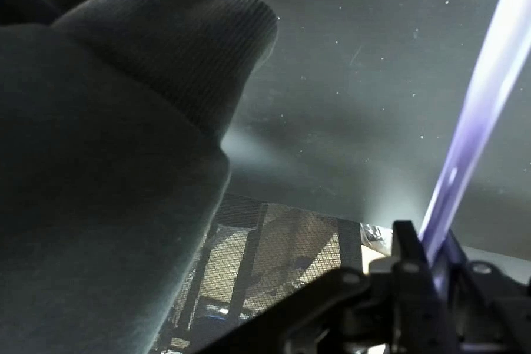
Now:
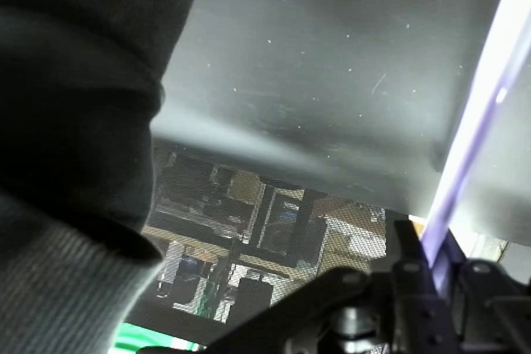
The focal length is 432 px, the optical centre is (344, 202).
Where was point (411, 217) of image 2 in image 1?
[364, 227]
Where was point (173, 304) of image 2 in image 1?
hidden
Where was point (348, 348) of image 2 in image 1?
moved
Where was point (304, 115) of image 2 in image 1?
[289, 100]
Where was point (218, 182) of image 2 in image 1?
hidden
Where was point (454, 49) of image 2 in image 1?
[415, 14]
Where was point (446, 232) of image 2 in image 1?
on the gripper
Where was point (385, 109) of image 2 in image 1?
[358, 83]
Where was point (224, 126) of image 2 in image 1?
hidden
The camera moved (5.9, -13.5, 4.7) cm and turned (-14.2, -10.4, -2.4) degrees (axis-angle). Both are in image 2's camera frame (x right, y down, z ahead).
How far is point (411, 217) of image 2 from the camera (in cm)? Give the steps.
Match in image 1: (364, 227)
Lens distortion: small
Corrected for the turn = (364, 227) rotated by (14.2, 10.4, 2.4) degrees = (447, 120)
Shift in y = 120 - 217 = -97 px
Pixels from centre = 120 - 202 = -82 px
Depth = (focal length * move down - pixels from centre * move ahead) / shift = (432 * (-13.5) - (-82) * 4.7) / (-97) = (-5832 - (-385.4)) / (-97) = -5446.6 / (-97) = 56.2 cm
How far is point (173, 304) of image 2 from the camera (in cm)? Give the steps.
Match in image 1: hidden, so can't triangulate
Depth: about 75.0 cm
